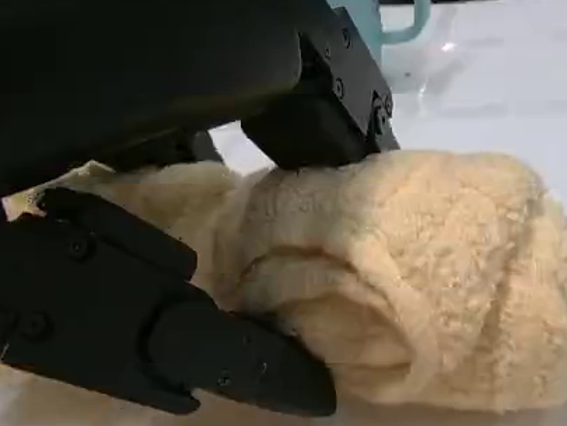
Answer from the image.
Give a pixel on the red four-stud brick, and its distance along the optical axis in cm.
There isn't a red four-stud brick in this view.

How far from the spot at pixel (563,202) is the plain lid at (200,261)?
This image doesn't seem to have a plain lid in it.

